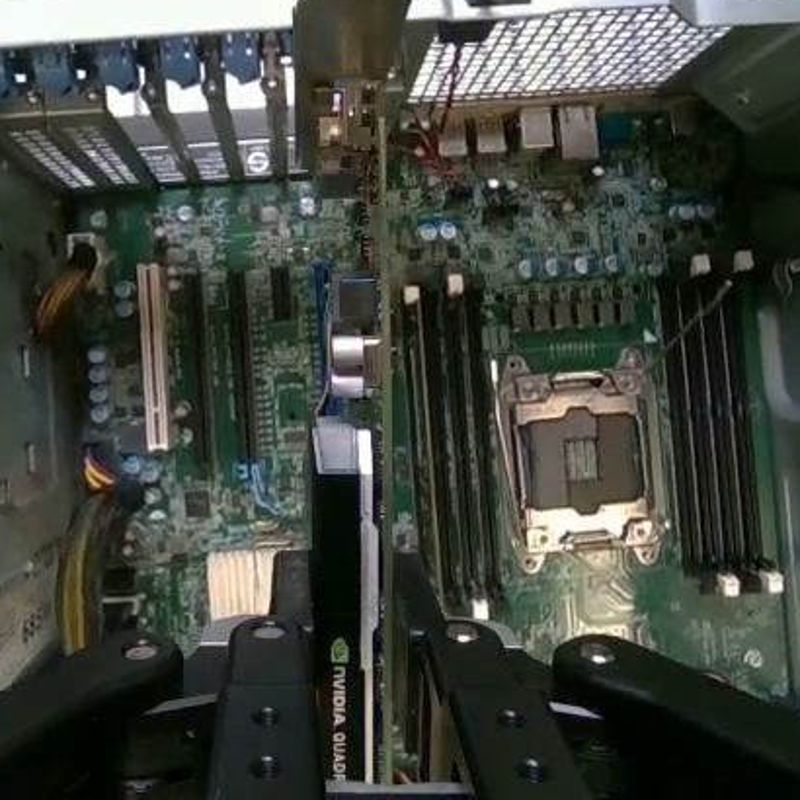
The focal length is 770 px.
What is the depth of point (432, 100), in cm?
32.6
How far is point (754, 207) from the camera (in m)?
0.358
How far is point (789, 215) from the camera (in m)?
0.335
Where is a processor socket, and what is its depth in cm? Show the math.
Pixel: (580, 447)
Edge pixels: (574, 374), (588, 549)
Apparent span = √((588 − 574)² + (549 − 374)²) = 176 px
Actual span ≈ 8.1 cm
Distance from the camera = focal length × actual span / apparent span = 770 × 8.1 / 176 = 35.4 cm
